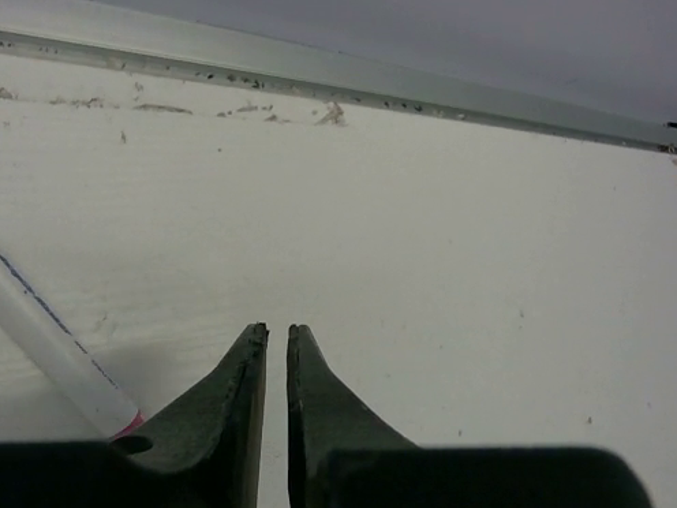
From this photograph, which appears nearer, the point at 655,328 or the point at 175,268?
the point at 175,268

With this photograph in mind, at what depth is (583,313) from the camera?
13.72 inches

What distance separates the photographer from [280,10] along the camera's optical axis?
232 millimetres

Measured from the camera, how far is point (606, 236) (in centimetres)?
38.8

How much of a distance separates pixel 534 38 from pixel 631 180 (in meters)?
0.189

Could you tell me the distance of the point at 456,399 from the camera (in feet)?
0.871

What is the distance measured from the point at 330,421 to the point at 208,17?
8.01 inches

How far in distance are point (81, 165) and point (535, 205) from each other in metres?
0.269

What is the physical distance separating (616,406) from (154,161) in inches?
12.53

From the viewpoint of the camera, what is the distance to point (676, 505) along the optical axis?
365 mm

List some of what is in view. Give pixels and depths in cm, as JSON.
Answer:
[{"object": "pink-capped pen", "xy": [6, 294], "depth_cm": 15.9}, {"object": "metal rail", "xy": [277, 62], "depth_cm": 25.4}]

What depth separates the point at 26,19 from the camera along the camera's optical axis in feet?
0.619

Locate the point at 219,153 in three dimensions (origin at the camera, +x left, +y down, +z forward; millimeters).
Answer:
(49, -41, 216)

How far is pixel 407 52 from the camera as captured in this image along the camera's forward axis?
29.1 cm

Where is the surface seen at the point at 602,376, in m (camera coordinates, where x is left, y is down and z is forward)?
(-0.168, 0.078, 0.346)

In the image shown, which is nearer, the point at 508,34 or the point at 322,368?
the point at 322,368

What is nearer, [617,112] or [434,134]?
[434,134]

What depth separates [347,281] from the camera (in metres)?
0.241
